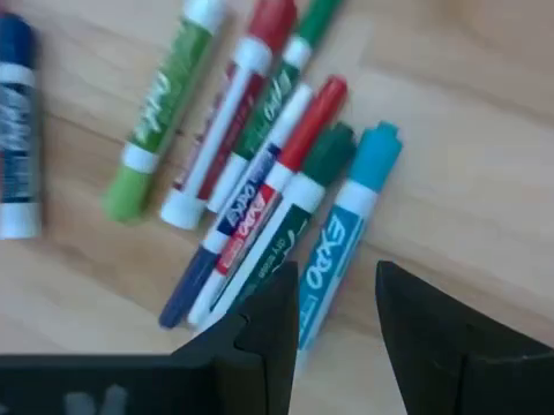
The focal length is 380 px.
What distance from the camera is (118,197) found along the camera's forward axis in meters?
0.190

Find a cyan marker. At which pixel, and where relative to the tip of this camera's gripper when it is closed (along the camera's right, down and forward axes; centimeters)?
(345, 253), offset (1.2, 0.1, 5.2)

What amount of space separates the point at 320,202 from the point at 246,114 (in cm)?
5.4

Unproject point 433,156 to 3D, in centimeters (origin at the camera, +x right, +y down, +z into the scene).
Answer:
(7.0, -2.3, 16.4)

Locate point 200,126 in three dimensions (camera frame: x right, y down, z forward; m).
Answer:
(-0.039, -0.042, 0.195)

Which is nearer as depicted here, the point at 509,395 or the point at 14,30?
the point at 509,395

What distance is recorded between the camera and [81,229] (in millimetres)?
215

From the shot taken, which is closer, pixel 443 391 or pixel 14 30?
pixel 443 391

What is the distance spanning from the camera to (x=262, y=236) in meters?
0.169

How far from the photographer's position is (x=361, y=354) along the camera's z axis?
0.173 m

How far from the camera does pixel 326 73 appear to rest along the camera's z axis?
17.7cm

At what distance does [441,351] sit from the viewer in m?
0.064

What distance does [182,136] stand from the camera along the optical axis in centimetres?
19.7

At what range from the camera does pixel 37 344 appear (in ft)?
0.733

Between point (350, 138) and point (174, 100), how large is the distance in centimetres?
8.6

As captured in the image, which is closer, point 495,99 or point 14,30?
point 495,99

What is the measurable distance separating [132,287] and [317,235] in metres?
0.105

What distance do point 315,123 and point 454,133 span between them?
62mm
